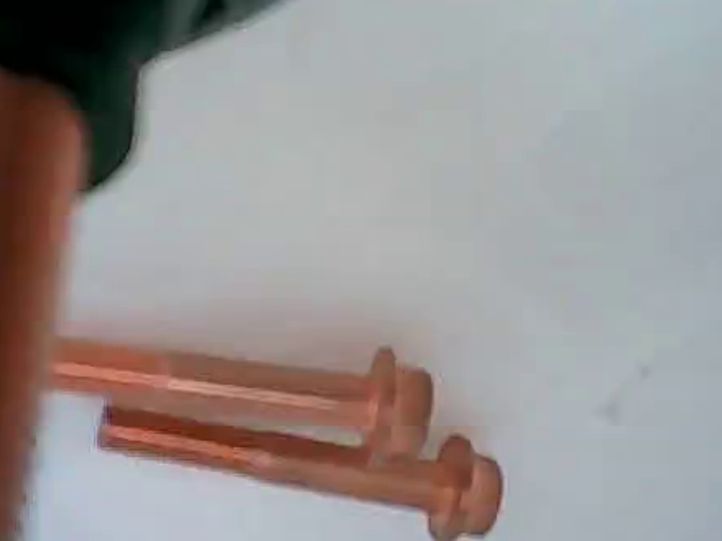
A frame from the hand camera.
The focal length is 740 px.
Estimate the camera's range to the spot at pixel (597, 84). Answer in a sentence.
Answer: I'd estimate 203 millimetres.
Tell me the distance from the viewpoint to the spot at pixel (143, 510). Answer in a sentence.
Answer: Its depth is about 206 millimetres.
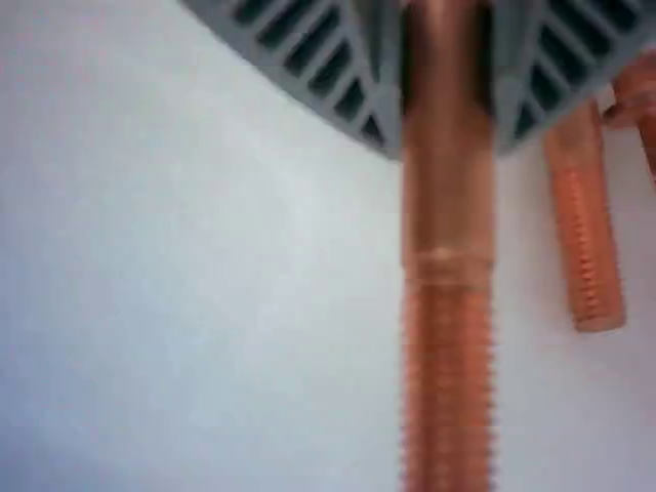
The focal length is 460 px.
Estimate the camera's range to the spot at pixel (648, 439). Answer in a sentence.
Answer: I'd estimate 159 millimetres.
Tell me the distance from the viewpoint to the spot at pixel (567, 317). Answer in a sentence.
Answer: Its depth is about 160 millimetres.
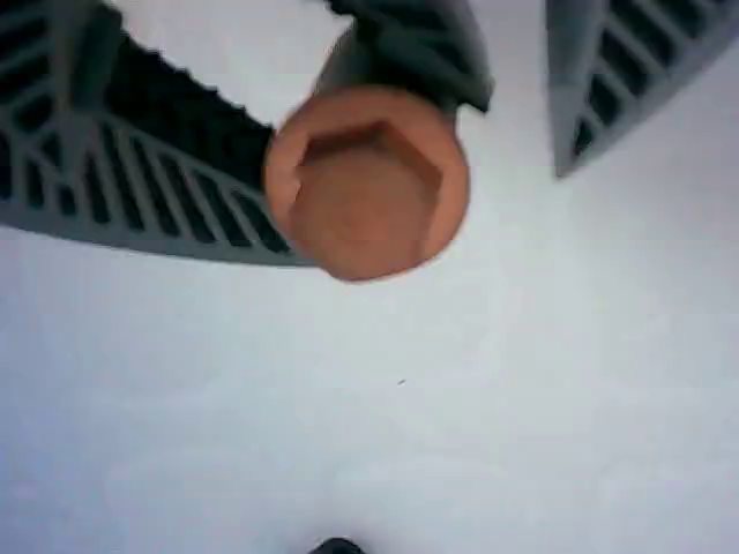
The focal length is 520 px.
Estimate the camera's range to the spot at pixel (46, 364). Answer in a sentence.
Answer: I'd estimate 205 millimetres.
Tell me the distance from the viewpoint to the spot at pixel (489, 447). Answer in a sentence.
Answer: Its depth is about 231 millimetres.
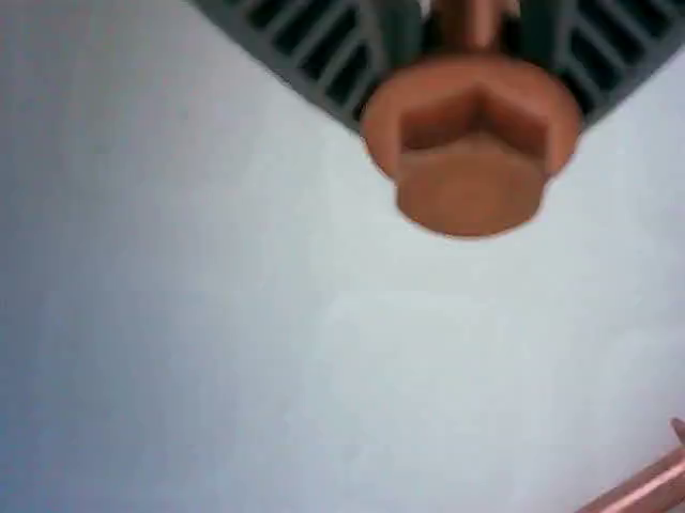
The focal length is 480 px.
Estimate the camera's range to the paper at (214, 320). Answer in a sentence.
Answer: I'd estimate 248 millimetres.
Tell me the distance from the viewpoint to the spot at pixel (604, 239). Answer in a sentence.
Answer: Its depth is about 261 millimetres.
